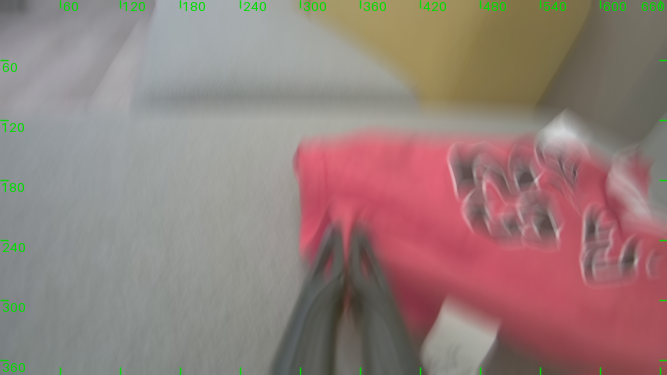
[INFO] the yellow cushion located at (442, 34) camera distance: 65.7 centimeters
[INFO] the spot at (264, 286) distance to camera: 15.9 centimeters
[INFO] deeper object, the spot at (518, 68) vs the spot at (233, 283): The spot at (518, 68)
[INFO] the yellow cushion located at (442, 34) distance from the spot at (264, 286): 68.9 centimeters
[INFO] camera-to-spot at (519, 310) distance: 11.5 centimeters
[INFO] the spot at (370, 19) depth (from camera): 93.2 centimeters
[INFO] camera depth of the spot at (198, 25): 66.9 centimeters
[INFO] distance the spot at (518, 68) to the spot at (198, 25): 70.3 centimeters
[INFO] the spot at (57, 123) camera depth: 28.0 centimeters
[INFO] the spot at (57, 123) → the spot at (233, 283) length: 26.2 centimeters
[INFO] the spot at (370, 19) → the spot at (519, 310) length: 99.3 centimeters
